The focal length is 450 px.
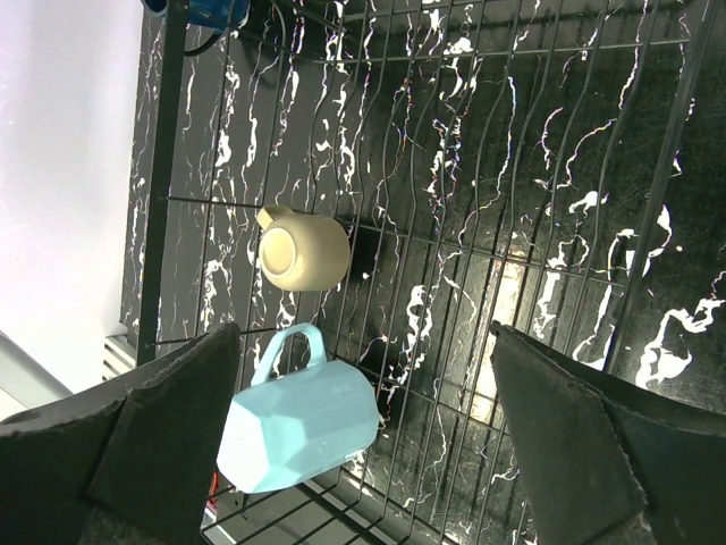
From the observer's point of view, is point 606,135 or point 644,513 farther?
point 606,135

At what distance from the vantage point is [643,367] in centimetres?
26.7

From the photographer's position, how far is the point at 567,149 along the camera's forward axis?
289mm

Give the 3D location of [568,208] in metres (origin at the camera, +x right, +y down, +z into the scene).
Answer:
(0.132, -0.045, 0.290)

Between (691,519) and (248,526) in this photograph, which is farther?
(248,526)

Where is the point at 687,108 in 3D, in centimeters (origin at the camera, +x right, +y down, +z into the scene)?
(18.2, -9.6, 24.9)

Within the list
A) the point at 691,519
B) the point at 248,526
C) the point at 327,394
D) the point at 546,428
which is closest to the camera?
the point at 691,519

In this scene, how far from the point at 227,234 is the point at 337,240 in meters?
0.210

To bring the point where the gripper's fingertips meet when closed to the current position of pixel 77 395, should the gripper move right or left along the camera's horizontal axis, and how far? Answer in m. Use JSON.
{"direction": "left", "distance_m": 0.057}

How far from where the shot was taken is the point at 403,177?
1.209ft

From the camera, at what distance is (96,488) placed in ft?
0.235

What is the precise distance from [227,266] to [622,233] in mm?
409

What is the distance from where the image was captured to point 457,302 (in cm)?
34.2

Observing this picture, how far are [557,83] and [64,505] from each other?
0.326 m

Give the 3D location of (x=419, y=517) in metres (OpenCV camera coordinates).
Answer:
(0.043, 0.202, 0.371)

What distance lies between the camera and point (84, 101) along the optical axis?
62.5cm

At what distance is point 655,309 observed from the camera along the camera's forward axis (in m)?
0.262

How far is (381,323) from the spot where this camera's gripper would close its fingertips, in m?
0.240

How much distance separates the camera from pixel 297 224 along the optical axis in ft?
1.143

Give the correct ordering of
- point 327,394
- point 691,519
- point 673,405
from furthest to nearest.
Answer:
point 327,394 → point 673,405 → point 691,519

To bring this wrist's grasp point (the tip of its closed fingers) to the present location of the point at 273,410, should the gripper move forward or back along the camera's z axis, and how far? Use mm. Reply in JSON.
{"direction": "forward", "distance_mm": 149}

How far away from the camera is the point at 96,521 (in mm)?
72

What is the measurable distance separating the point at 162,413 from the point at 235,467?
23.5 centimetres

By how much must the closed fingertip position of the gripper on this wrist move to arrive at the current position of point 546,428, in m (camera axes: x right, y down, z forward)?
(0.044, 0.016, -0.044)

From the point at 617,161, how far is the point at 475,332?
14.8cm

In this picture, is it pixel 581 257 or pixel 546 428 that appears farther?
pixel 581 257

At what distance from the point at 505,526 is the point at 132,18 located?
2.563 feet
